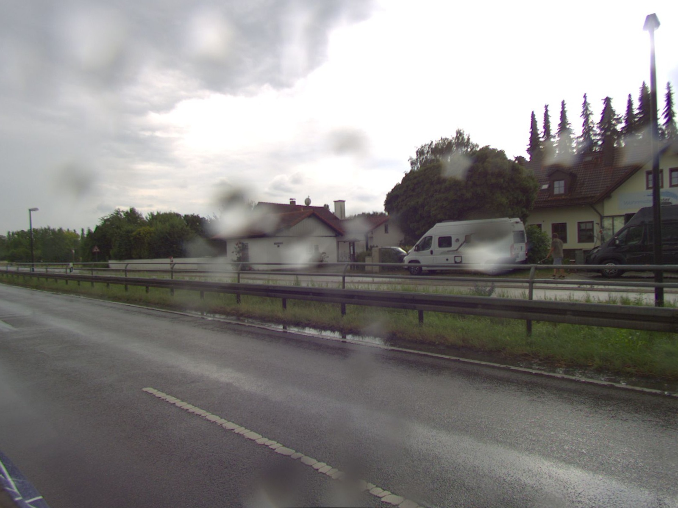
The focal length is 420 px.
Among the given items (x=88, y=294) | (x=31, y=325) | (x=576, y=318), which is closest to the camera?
(x=576, y=318)

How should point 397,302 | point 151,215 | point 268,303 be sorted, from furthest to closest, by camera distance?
point 151,215 > point 268,303 > point 397,302

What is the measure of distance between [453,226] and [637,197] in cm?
1462

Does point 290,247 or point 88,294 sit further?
point 290,247

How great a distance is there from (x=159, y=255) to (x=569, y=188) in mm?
35412

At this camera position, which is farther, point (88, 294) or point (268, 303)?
point (88, 294)

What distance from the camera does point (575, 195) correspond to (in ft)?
95.2

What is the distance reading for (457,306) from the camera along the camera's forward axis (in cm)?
716

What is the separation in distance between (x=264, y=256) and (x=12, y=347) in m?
26.6

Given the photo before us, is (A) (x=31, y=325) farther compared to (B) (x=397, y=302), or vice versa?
(A) (x=31, y=325)

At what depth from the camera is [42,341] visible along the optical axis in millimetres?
7639

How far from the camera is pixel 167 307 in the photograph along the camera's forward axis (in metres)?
12.9

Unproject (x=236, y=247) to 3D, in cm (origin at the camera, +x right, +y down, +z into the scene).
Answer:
(-873, -52, 3594)

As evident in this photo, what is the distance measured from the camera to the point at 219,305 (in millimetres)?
12002

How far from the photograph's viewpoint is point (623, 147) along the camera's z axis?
31166 millimetres

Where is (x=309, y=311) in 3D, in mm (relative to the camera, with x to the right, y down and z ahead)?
(-762, 1428, 10733)

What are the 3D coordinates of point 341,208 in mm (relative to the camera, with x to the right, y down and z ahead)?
(297, -5847, 55074)

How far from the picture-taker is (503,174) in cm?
2310

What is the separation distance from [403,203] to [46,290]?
2009 cm

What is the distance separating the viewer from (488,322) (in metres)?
8.17

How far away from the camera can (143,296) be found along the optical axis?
14602 mm

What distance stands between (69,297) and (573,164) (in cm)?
3365

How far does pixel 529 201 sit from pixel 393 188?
8.12 meters
